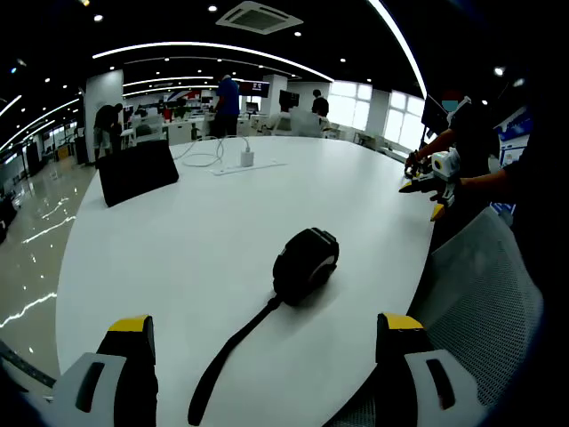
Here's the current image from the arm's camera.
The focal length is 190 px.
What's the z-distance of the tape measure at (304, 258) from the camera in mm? 196
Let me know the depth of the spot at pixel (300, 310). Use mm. 220
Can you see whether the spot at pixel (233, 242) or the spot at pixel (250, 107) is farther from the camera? spot at pixel (250, 107)
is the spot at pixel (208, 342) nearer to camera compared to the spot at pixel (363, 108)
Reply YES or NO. YES
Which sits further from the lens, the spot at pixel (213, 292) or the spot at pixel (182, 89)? spot at pixel (182, 89)
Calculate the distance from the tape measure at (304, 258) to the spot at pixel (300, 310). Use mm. 77
